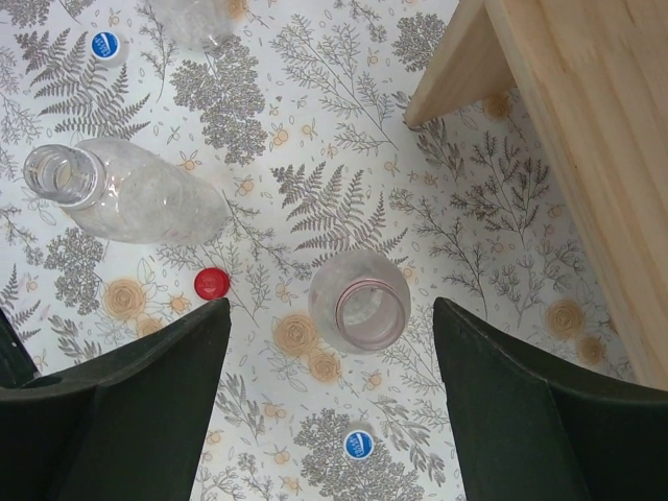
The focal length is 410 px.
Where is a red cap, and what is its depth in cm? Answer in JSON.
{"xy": [212, 281], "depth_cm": 39.2}
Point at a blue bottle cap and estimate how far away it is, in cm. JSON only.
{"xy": [358, 444], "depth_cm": 38.5}
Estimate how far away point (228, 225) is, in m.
0.402
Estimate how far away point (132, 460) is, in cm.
7.9
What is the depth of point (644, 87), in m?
0.191
